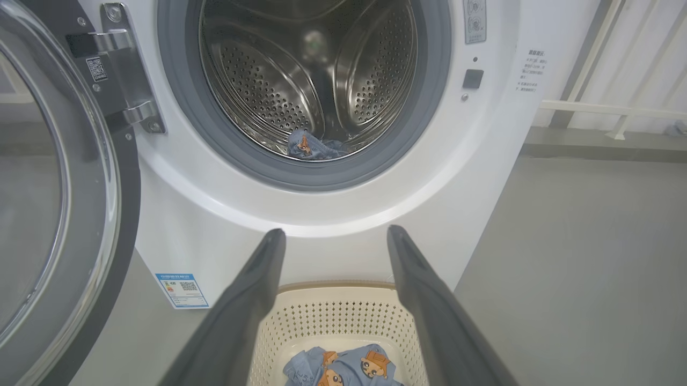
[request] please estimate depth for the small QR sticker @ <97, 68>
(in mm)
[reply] Around 231 millimetres.
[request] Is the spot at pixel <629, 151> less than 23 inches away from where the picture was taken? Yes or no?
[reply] No.
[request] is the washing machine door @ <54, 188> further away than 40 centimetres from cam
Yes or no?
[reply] No.
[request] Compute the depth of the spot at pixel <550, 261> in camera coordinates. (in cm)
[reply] Around 64.8 centimetres.
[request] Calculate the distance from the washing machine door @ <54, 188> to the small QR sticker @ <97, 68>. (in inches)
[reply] Around 4.7 inches.
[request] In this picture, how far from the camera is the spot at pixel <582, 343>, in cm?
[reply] Around 47.9 centimetres.
